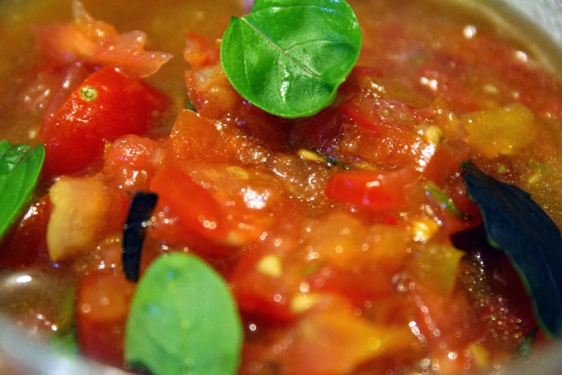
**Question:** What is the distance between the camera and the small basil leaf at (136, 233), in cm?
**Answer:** Approximately 11.3 cm.

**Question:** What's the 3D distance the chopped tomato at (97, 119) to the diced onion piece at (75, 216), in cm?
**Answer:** Close to 2.4 cm.

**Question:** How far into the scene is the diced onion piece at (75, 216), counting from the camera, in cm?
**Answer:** 11.7 cm, roughly.

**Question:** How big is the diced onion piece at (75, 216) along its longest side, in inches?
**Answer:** My estimate is 0.5 in.

